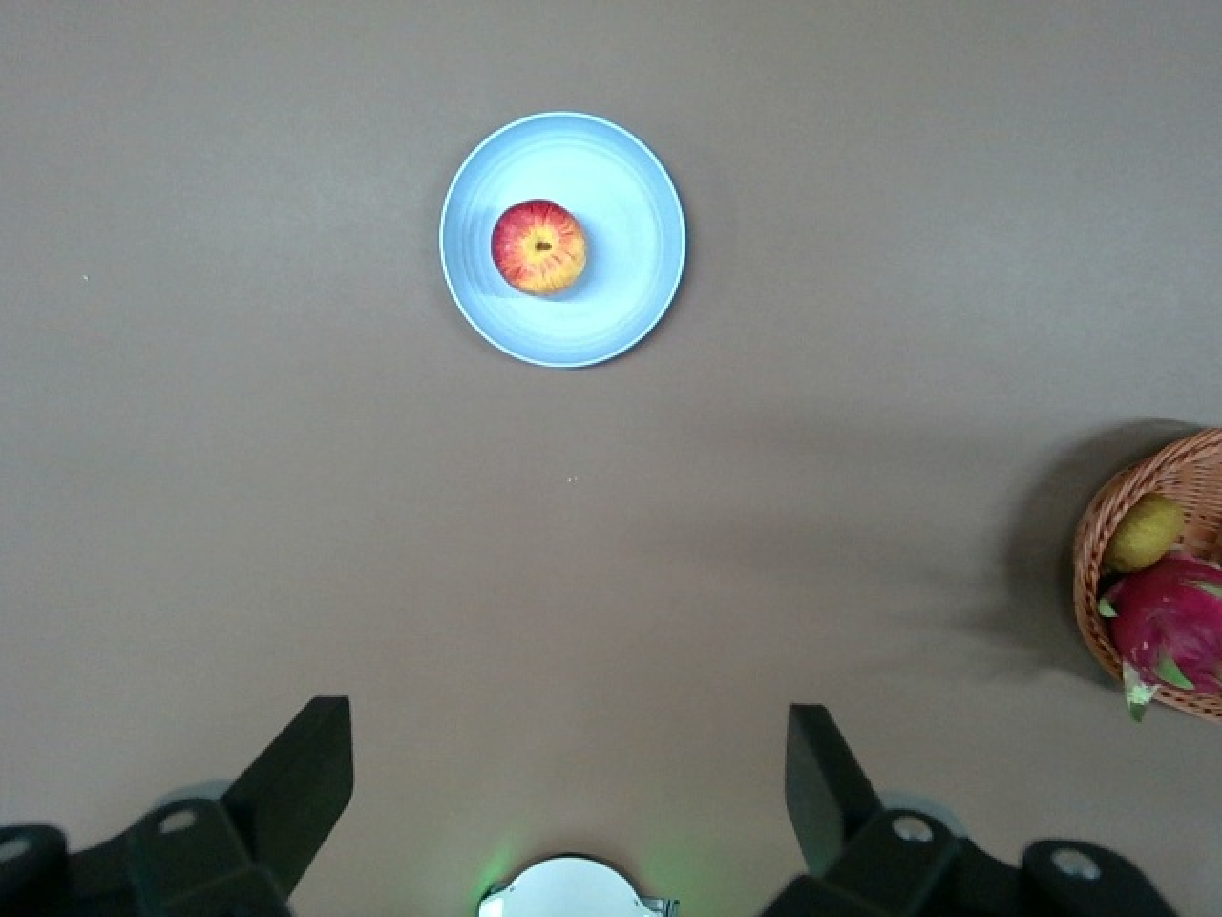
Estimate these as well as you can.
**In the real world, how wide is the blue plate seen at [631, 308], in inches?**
Looks like 7.9 in.

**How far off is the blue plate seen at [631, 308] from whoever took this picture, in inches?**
24.3 in, roughly.

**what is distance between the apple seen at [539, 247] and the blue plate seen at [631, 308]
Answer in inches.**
That's roughly 3.8 in.

